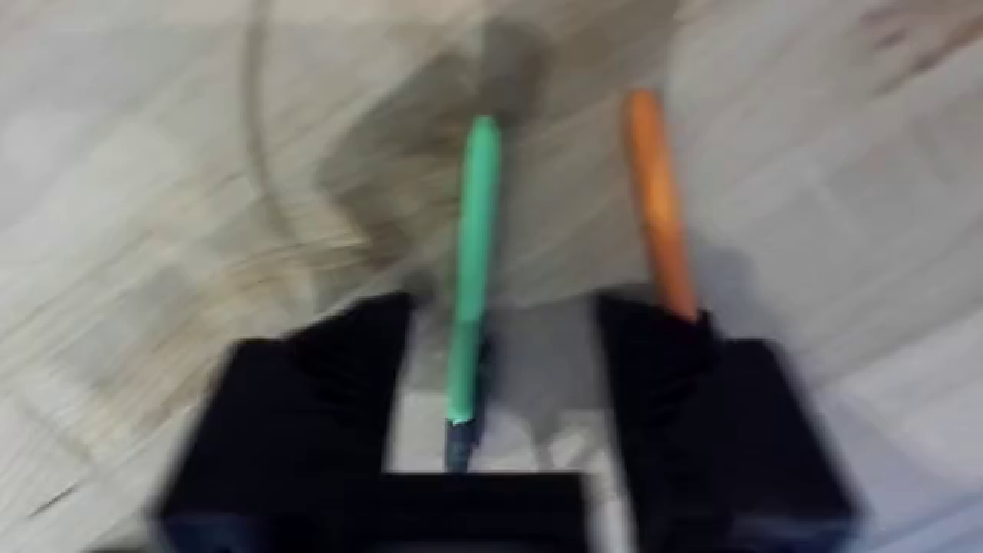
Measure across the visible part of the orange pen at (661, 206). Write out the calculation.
Physical span: about 1.3 cm
Edge pixels: (638, 211), (678, 203)
Span in the image = sqrt((678 - 638)^2 + (211 - 203)^2) = 41 px
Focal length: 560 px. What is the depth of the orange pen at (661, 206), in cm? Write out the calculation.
Depth = focal length * physical span / span in the image = 560 * 1.3 / 41 = 17.8 cm
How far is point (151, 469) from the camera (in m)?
0.236
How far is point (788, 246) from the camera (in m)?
0.194
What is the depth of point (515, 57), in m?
0.175
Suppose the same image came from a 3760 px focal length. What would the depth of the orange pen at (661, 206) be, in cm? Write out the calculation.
Depth = focal length * physical span / span in the image = 3760 * 1.3 / 41 = 119.2 cm
